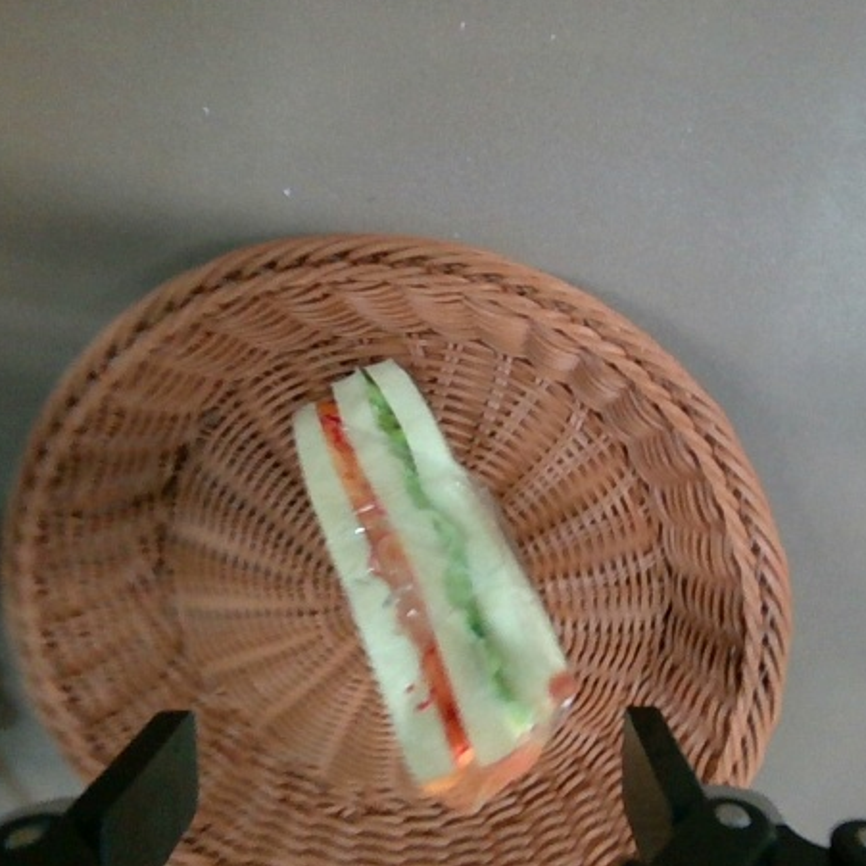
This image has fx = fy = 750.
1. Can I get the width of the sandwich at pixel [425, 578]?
51 mm
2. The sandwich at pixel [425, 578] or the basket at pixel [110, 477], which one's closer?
The sandwich
